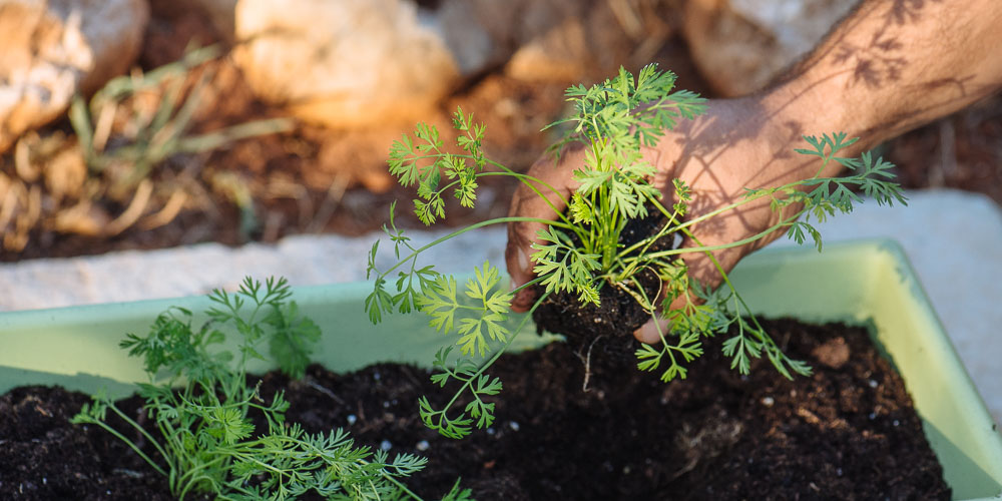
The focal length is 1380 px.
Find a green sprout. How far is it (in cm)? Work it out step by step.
Pixel: (594, 236)
Edge pixels: (374, 281), (895, 184)
Span in the image = √((895 - 374)² + (281 - 184)²) = 530 px
Real span ≈ 24.2 cm
Distance = focal length · real span / span in the image = 1380 · 24.2 / 530 = 63.0 cm
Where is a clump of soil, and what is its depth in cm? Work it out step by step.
Pixel: (610, 307)
Edge pixels: (570, 345), (664, 218)
Span in the image = √((664 - 570)² + (345 - 218)²) = 158 px
Real span ≈ 7.7 cm
Distance = focal length · real span / span in the image = 1380 · 7.7 / 158 = 67.3 cm
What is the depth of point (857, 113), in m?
0.692
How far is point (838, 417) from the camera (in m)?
0.725
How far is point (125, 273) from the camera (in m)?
0.882
